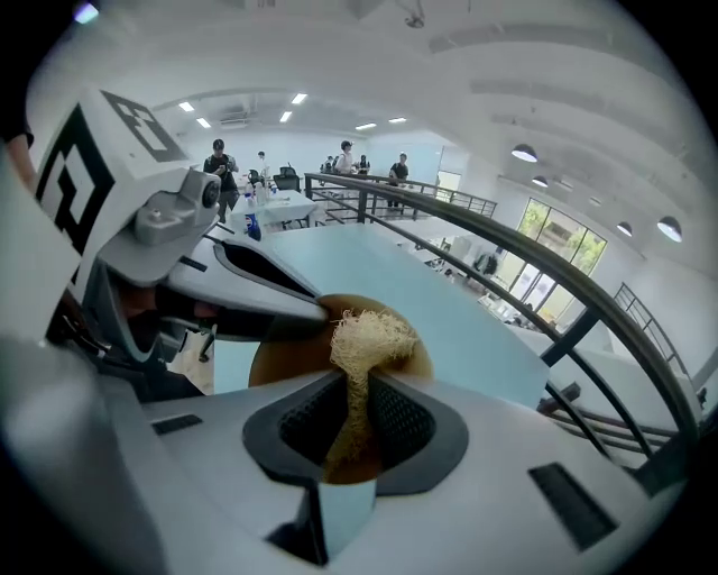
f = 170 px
### How far is the straw-coloured fibre scrubber near (366, 336) away from the small brown bowl near (281, 357)?
[A] 63 mm [B] 116 mm
A

### Distance between the surface at (449, 325) and the surface at (450, 233) please
[A] 17856 mm [B] 9919 mm [C] 3061 mm [D] 5510 mm
D

### please estimate depth for the straw-coloured fibre scrubber near (366, 336)
[A] 160 mm [B] 99 mm [C] 257 mm [D] 412 mm
B

### Measure the surface at (412, 289) to the surface at (339, 178), straight line.
[A] 680 mm [B] 1376 mm [C] 478 mm [D] 968 mm
B

### Need depth of the surface at (339, 178) from the camera.
[A] 735 mm [B] 1429 mm
B

### Depth to the small brown bowl near (281, 357), please.
[A] 108 mm [B] 69 mm
A

### Guess how far the surface at (412, 289) is from the lens.
[A] 588 mm [B] 297 mm
A

### What's the camera's distance to the surface at (394, 195)?
[A] 487 mm [B] 912 mm [C] 1707 mm [D] 3197 mm
B

